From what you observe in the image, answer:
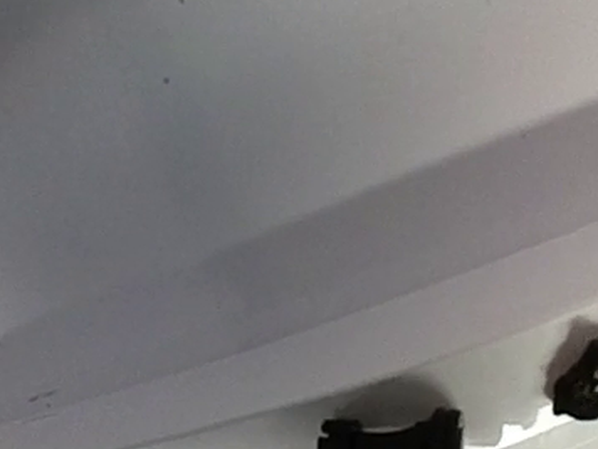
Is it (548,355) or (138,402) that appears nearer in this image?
(548,355)

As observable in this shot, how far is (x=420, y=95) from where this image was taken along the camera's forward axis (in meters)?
0.098

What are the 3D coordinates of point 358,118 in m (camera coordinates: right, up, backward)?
(0.011, 0.019, -0.101)

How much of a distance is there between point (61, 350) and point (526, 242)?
0.106m

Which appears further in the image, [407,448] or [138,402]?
[138,402]

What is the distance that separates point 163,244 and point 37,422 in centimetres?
6.5

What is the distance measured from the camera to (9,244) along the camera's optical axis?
0.405 feet

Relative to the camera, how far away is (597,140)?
9.2 centimetres

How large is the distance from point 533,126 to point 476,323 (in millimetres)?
39

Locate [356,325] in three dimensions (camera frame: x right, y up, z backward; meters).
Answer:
(0.011, -0.020, -0.108)

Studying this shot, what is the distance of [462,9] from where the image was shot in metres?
0.093

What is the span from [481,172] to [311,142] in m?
0.032

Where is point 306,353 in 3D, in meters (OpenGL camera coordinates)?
(0.001, -0.026, -0.112)

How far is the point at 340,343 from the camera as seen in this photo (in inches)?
4.33

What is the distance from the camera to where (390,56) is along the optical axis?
0.097 meters

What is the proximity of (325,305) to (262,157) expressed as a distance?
3.1cm

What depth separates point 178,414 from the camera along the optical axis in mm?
121

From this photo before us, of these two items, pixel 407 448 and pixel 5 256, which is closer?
pixel 407 448

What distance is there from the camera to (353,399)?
0.367 feet

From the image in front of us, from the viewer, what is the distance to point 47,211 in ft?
0.390
